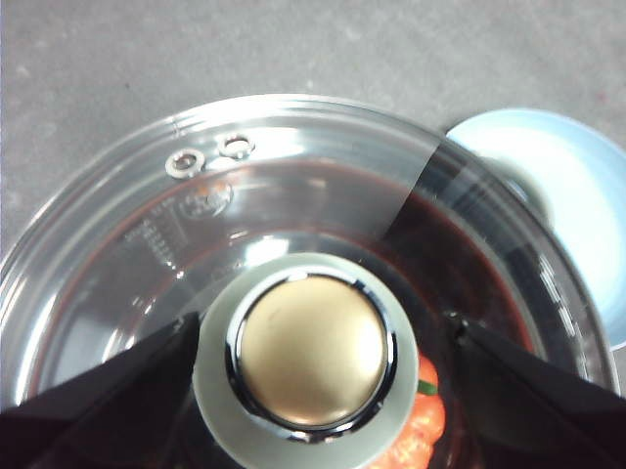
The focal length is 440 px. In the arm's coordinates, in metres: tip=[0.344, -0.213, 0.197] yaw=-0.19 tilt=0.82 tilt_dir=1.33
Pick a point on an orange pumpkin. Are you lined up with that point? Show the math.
Orange pumpkin: pixel (423, 426)
Where the gripper would land if it went straight down: (320, 324)
Error right in the picture ≈ 0.051 m
Error up in the picture ≈ -0.022 m
Picture right, in the arm's axes = (cos(yaw), sin(yaw)) = (cos(-0.19), sin(-0.19)) = (0.982, -0.189)
Picture up, in the arm's axes = (-sin(yaw), cos(yaw)) = (0.189, 0.982)
Move = error right × picture right + error up × picture up = 0.051 × (0.982, -0.189) + (-0.022) × (0.189, 0.982) = (0.046, -0.031) m
New position = tip + move = (0.344, -0.213) + (0.046, -0.031) = (0.390, -0.244) m
Distance to move = √(0.046² + (-0.031)²) = 0.055 m
Lined up (within 0.02 m)? 0.055 ≥ 0.02, so no
